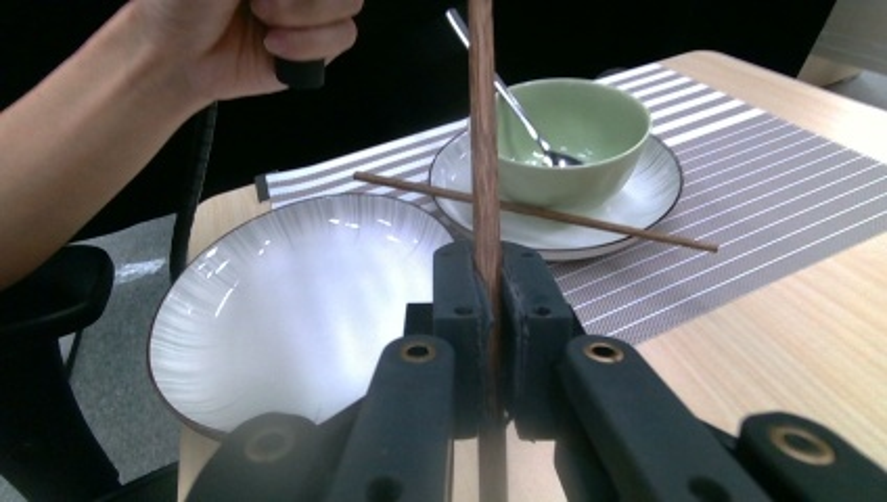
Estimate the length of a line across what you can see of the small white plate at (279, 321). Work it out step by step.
Physical size ≈ 17.6 cm
Opposite edges: (204, 429), (370, 196)
Size in the image = √((370 − 204)² + (429 − 196)²) = 286 px
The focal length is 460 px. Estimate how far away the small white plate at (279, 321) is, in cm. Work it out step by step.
Depth = focal length × physical size ÷ size in the image = 460 × 17.6 ÷ 286 = 28.3 cm
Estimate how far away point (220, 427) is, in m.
0.215
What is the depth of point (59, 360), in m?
0.333
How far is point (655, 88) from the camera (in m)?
0.479
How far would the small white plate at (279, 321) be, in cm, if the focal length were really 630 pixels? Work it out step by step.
Depth = focal length × physical size ÷ size in the image = 630 × 17.6 ÷ 286 = 38.8 cm
